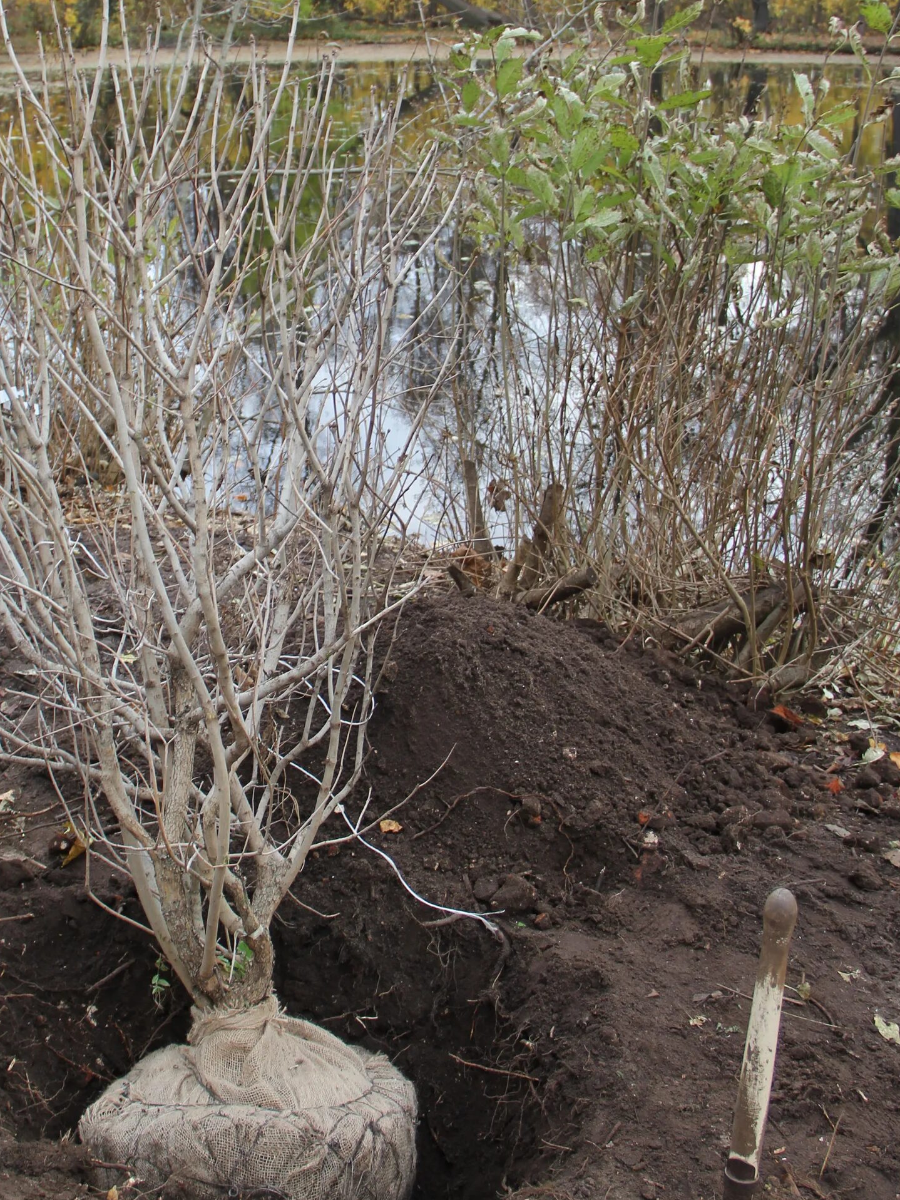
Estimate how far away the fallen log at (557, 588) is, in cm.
415.2
